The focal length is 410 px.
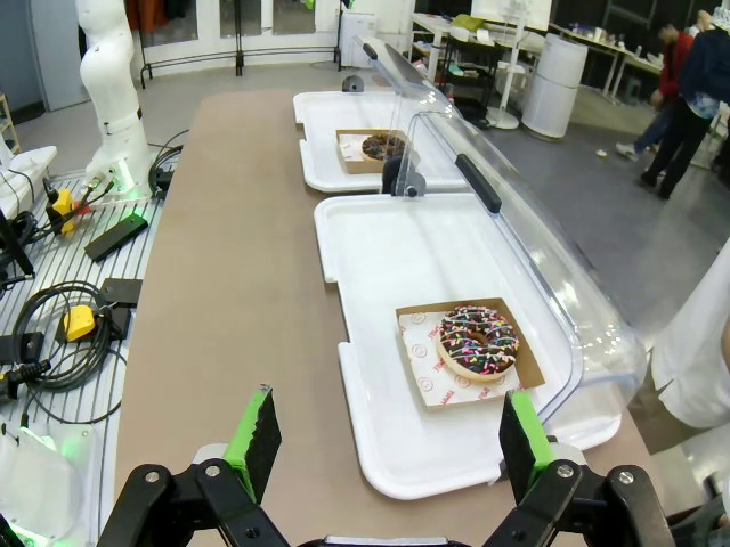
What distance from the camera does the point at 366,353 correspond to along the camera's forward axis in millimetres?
462

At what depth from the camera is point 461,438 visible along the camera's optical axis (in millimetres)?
398

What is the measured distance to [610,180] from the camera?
2.775 meters

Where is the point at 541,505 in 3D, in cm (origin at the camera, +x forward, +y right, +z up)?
(7.4, 3.8, -4.8)

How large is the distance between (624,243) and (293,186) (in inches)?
89.80

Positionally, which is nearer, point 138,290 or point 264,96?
point 138,290

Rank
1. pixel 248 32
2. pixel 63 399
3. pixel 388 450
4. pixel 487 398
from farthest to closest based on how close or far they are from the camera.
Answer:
pixel 248 32 → pixel 63 399 → pixel 487 398 → pixel 388 450

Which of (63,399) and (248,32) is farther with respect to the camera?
(248,32)

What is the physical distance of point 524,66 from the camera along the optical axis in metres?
2.887

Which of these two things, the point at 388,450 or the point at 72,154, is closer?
the point at 388,450

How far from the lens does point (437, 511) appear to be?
0.346m

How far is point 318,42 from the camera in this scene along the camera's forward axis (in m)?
3.873

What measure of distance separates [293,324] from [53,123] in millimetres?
4321

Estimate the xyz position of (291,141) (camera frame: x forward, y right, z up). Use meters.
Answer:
(0.822, -0.155, 0.294)

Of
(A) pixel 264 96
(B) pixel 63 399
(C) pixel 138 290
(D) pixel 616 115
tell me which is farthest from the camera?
(D) pixel 616 115

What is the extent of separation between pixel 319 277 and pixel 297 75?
3.817m

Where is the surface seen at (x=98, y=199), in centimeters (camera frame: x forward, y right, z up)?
(85.0, -65.2, 20.2)

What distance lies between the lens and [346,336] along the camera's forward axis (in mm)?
487

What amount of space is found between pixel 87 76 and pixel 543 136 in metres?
3.333

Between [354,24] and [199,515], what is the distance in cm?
428.1

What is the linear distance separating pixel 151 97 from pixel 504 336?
4.078 meters

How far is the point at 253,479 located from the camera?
0.107 metres

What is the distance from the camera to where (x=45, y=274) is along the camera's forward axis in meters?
0.703
